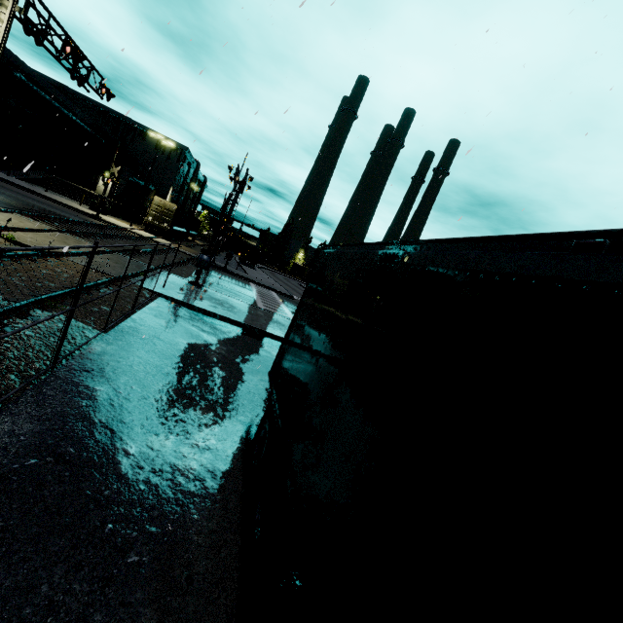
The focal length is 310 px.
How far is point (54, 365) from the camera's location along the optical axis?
16.4 feet

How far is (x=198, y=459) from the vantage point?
16.1 ft

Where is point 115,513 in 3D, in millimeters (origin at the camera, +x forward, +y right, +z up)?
(3521, -2217, -2283)

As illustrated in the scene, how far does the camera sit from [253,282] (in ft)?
108

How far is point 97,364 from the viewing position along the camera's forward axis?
5711 mm

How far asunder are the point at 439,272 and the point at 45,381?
5.66 metres

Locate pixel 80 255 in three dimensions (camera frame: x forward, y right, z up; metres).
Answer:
(12.14, -9.01, 2.18)

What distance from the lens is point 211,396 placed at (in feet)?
23.0

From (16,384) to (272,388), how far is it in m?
3.60

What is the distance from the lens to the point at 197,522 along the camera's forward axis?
3.88 m

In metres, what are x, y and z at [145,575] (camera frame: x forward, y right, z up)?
(3.09, -1.64, -2.62)

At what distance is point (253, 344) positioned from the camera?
1232 cm

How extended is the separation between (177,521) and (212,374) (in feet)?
14.9

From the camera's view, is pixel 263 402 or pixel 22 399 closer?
pixel 22 399

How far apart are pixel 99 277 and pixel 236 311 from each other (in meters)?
5.43

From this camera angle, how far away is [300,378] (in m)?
4.39

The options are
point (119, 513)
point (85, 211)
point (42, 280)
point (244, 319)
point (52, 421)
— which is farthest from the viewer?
point (85, 211)

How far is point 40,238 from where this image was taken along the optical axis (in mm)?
12281

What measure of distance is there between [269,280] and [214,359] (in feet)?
112

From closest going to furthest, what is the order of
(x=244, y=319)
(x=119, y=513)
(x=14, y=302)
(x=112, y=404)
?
(x=119, y=513) < (x=112, y=404) < (x=14, y=302) < (x=244, y=319)

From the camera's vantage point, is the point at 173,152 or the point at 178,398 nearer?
the point at 178,398

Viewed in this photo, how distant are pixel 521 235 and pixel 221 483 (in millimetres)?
4888
